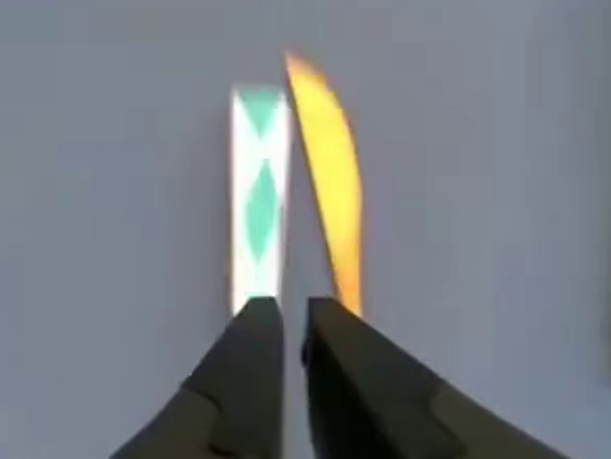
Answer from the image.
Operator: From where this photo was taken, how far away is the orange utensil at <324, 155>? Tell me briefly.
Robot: It's 19.7 cm away.
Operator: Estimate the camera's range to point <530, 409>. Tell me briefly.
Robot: That's 21.7 cm.
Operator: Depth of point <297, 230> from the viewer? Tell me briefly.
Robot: Somewhere near 19.8 cm.
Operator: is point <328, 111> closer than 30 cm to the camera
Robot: yes
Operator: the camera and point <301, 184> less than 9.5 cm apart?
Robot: no
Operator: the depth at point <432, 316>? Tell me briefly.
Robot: Roughly 20.8 cm from the viewpoint.
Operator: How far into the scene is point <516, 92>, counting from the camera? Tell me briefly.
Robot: About 21.2 cm from the camera.
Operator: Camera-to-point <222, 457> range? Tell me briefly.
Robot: It's 6.0 cm away.
